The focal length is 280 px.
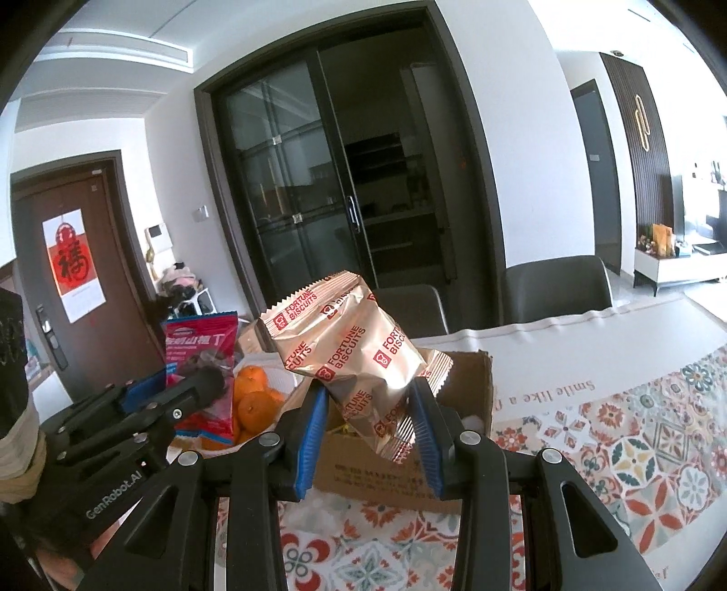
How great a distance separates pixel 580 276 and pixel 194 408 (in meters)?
0.863

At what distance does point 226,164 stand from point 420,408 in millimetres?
1887

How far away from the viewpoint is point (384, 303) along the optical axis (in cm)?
69.9

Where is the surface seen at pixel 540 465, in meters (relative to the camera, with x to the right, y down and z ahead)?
(0.049, 0.043, 0.060)

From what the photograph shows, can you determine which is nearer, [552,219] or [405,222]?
[552,219]

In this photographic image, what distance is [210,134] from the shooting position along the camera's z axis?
50.24 inches

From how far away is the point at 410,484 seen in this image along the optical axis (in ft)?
0.819

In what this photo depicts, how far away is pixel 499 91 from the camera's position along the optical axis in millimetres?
941

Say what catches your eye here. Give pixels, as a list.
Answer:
- patterned tablecloth [636, 437]

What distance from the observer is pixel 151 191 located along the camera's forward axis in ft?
4.753

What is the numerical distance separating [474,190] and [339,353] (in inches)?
62.56

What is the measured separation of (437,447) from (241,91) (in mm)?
1986

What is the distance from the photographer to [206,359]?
5.50 inches

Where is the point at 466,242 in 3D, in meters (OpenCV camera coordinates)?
(0.581, -0.415, 1.532)

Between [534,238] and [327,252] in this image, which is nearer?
[534,238]

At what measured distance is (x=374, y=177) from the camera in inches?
57.82

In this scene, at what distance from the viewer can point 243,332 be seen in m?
1.659

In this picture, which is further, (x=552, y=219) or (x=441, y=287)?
(x=441, y=287)
